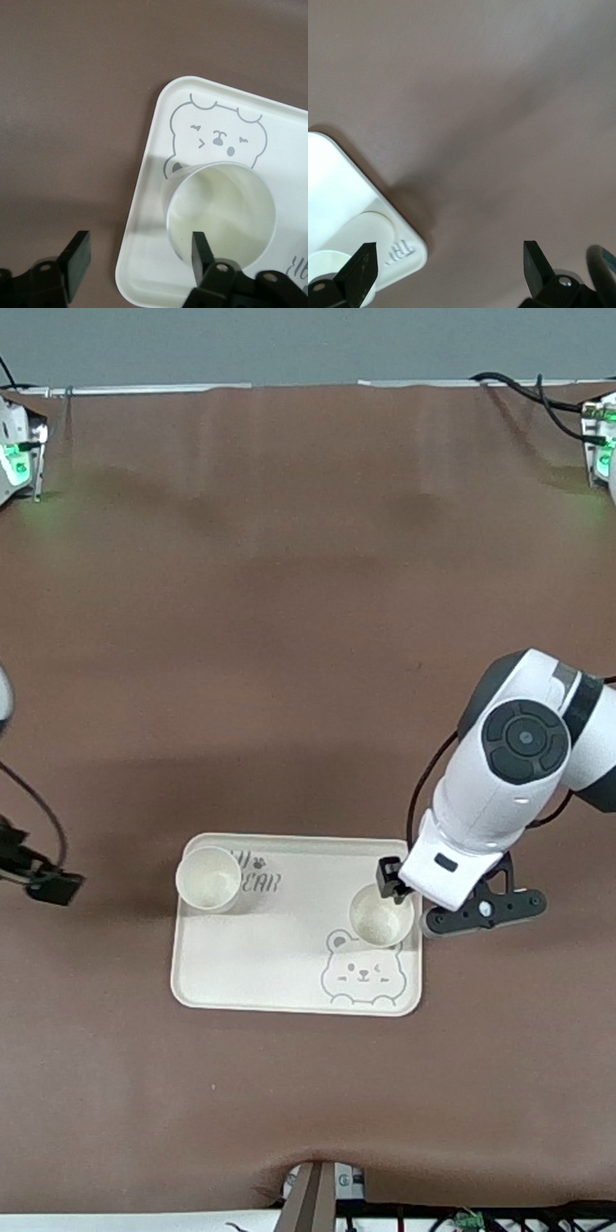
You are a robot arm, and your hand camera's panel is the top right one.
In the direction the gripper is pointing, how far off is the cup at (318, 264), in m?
about 0.074 meters
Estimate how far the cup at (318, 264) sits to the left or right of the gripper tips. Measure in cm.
13.5 centimeters left
